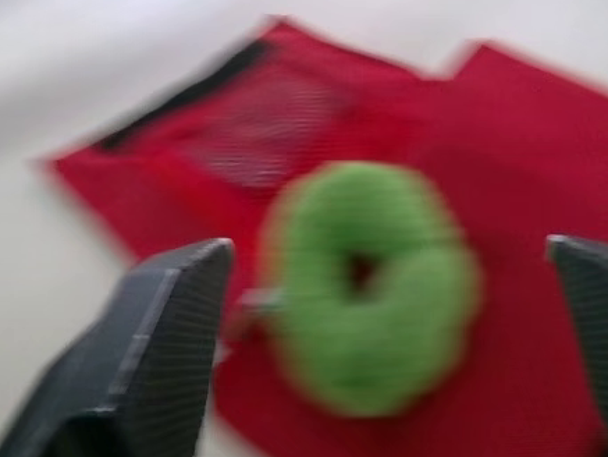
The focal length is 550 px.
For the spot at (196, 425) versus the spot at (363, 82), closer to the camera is the spot at (196, 425).
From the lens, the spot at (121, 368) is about 6.2 centimeters away.
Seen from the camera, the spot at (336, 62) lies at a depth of 31.5 centimeters.
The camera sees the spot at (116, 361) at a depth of 6.3 centimeters.
